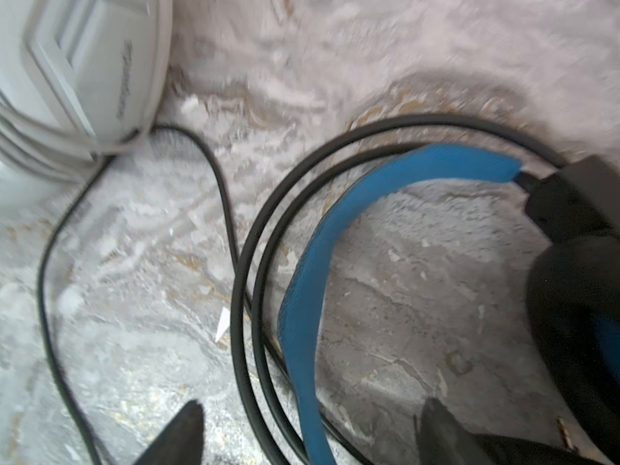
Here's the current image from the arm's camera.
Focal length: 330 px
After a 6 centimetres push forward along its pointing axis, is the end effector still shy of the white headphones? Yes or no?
yes
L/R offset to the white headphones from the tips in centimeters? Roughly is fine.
left 10
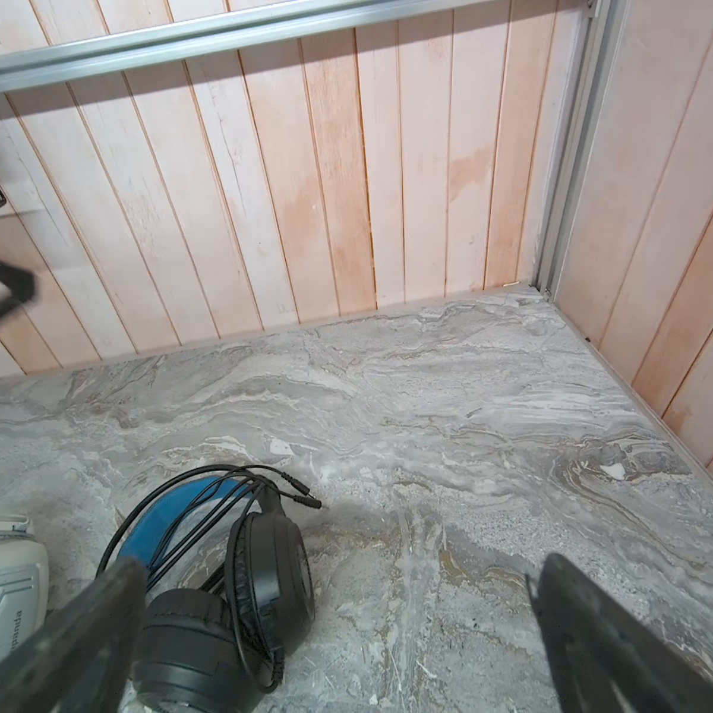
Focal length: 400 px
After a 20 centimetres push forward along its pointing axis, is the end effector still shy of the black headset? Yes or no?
no
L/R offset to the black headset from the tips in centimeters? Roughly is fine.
left 7
